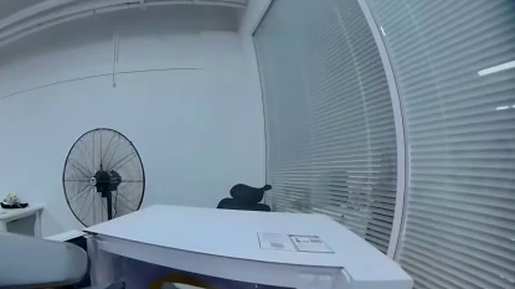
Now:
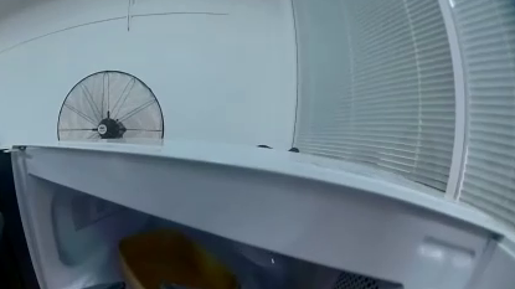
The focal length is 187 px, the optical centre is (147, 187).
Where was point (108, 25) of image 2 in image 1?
[95, 83]
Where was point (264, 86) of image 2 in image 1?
[236, 131]
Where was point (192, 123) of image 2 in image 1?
[176, 170]
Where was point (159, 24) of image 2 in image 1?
[140, 82]
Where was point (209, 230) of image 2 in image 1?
[220, 276]
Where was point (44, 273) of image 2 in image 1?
out of view
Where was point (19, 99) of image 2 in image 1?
[10, 150]
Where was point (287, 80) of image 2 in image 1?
[254, 124]
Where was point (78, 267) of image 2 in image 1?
out of view
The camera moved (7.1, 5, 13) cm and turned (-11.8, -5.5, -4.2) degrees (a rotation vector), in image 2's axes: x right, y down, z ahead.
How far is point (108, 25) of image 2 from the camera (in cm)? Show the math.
Match in image 1: (95, 83)
Lens distortion: too large to triangulate
Depth by eye ≈ 137.0 cm
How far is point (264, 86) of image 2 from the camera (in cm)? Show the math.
Match in image 1: (236, 131)
Lens distortion: too large to triangulate
Depth by eye ≈ 118.8 cm
